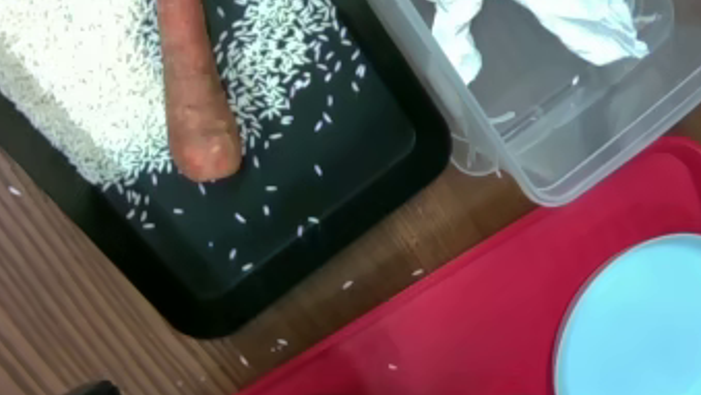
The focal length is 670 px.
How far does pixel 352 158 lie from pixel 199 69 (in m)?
0.104

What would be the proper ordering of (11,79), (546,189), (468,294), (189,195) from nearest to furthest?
1. (546,189)
2. (11,79)
3. (189,195)
4. (468,294)

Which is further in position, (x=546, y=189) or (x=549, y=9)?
(x=549, y=9)

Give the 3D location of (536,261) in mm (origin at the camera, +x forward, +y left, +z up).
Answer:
(455, -130, -45)

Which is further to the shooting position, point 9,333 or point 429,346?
point 429,346

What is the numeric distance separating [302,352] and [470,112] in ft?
0.654

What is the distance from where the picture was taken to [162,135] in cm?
38.9

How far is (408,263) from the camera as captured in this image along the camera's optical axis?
438 millimetres

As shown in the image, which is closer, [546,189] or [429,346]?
[546,189]

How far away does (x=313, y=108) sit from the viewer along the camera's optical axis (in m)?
0.402

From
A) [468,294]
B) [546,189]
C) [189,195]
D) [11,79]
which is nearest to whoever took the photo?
[546,189]

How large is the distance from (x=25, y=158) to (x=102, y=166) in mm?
35

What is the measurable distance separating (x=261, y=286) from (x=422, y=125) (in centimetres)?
13.8

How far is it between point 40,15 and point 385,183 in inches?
7.99

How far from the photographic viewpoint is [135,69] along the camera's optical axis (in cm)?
37.7

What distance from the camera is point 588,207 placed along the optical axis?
45.3cm

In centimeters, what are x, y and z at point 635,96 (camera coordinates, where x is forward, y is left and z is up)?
(37.0, -16.6, 5.9)

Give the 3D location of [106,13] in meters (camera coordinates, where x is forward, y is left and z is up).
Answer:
(0.368, 0.124, 0.096)

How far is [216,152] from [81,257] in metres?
0.105

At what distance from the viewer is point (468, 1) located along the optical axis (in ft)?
1.243

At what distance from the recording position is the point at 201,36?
0.360 meters

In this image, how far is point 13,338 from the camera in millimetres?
403

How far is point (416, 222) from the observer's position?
0.433 m
